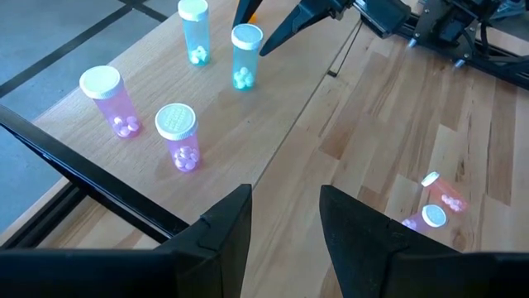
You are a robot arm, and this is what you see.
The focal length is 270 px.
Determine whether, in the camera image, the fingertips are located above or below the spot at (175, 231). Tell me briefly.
In the camera image, the fingertips are above the spot at (175, 231).
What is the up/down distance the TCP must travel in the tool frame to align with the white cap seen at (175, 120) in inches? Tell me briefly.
0.6 inches up relative to the gripper axis.
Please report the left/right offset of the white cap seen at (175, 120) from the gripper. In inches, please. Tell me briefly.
About 2.7 inches left, I think.
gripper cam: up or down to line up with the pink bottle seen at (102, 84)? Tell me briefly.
Looks like up.
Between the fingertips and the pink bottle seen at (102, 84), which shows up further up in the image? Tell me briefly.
The pink bottle seen at (102, 84) is further up in the image.
